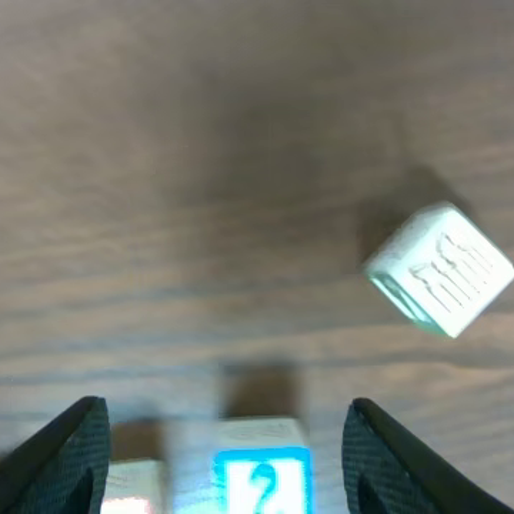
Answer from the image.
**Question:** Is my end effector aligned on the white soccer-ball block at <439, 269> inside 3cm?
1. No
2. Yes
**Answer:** 1. No

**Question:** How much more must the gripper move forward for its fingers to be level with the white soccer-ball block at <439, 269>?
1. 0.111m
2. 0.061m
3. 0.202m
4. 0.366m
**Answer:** 2. 0.061m

